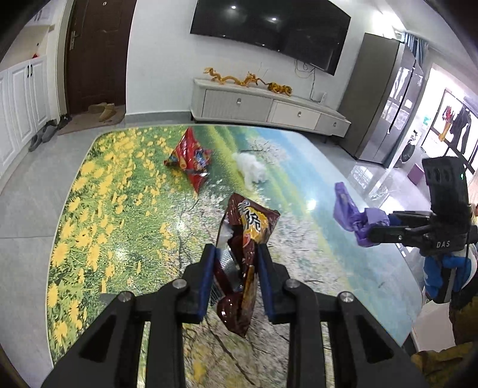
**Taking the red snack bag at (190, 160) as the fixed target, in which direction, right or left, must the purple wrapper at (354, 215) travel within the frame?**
left

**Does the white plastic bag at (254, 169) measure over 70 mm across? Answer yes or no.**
No

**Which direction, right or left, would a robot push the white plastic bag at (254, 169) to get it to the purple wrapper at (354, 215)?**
right

